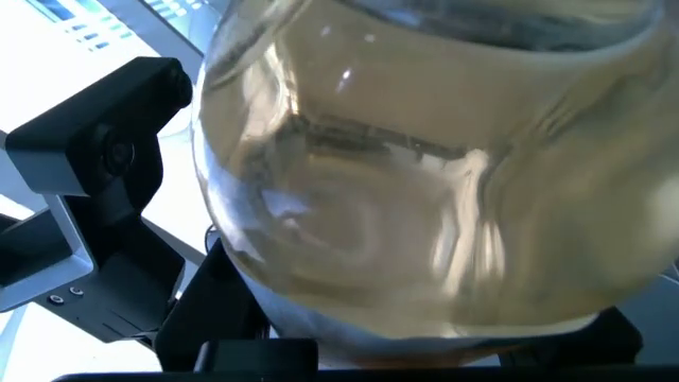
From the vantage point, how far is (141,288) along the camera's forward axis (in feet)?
0.70
